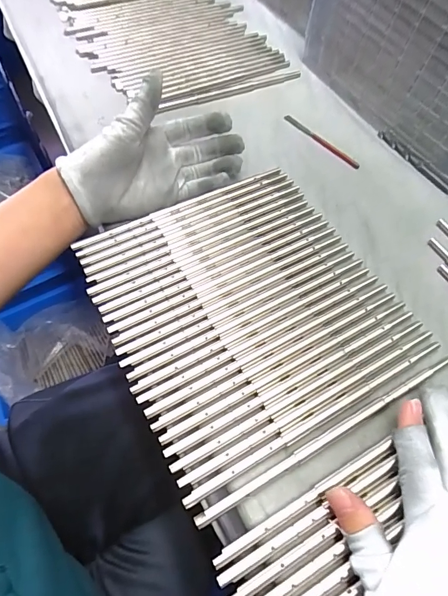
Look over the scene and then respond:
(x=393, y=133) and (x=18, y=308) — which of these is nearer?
(x=393, y=133)

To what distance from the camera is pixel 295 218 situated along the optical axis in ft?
1.144

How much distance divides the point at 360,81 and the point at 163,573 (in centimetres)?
53.2

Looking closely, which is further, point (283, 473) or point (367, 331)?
point (367, 331)

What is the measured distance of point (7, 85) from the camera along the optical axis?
105.2cm

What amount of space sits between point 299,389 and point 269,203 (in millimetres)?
179

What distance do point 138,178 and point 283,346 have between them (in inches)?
7.58

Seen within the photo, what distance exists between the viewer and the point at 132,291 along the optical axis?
30.2cm

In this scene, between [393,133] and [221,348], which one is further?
[393,133]

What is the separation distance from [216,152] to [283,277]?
0.140 meters

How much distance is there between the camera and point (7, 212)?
0.312 metres

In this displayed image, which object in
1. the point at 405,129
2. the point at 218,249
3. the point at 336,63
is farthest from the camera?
the point at 336,63

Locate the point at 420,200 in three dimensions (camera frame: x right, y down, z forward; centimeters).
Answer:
(19.3, -9.6, 37.2)

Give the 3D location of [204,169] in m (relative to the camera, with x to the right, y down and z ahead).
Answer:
(-0.019, -0.122, 0.362)

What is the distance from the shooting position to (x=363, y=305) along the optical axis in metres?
0.302

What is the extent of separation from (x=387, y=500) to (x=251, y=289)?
17.0 centimetres

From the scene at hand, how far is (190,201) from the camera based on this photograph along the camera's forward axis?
35.2cm

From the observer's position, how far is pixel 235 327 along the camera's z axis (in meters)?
0.288

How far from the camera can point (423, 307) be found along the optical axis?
0.304 meters

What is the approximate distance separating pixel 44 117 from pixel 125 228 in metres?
1.173

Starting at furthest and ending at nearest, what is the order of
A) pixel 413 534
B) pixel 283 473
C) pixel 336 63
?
pixel 336 63 > pixel 283 473 > pixel 413 534

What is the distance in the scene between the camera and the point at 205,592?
0.369m

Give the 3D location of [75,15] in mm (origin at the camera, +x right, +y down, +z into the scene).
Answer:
(-200, -383, 518)
